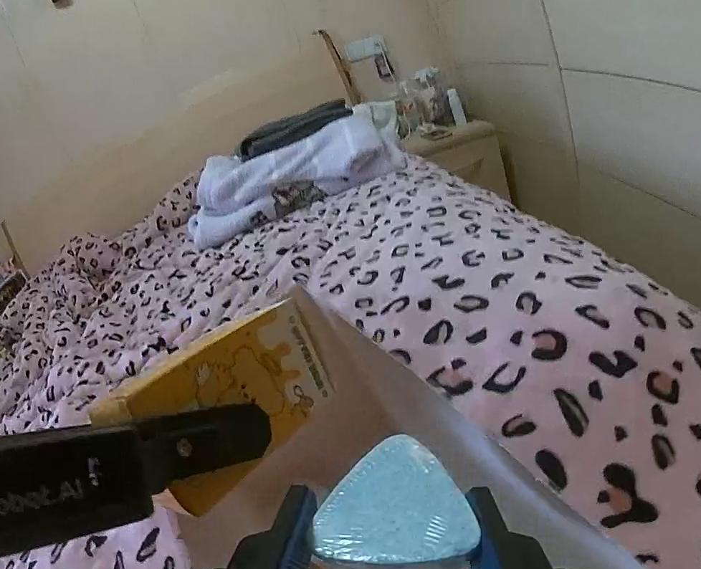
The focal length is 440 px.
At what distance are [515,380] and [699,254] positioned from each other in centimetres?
81.9

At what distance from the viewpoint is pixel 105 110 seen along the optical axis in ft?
5.01

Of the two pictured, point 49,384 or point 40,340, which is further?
point 40,340

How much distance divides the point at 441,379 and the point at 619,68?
923mm

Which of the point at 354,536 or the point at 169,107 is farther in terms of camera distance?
the point at 169,107

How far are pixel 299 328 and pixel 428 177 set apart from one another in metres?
0.77

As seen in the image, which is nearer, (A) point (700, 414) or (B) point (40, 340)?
(A) point (700, 414)

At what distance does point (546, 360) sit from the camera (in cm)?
33.1

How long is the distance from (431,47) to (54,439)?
2016 mm

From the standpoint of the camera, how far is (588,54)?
2.893 ft

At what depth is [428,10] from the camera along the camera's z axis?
162.2 centimetres

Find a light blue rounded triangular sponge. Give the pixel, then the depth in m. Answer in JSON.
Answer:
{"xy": [396, 516], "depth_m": 0.096}

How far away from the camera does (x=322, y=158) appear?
96.4 cm

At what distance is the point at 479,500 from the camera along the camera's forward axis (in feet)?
0.32

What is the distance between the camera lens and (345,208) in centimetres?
86.5

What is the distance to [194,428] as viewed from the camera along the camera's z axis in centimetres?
11.2

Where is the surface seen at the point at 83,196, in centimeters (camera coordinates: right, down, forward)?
(-112.3, -42.9, 160.8)

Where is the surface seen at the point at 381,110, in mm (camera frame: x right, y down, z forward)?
(78, -498, 1185)
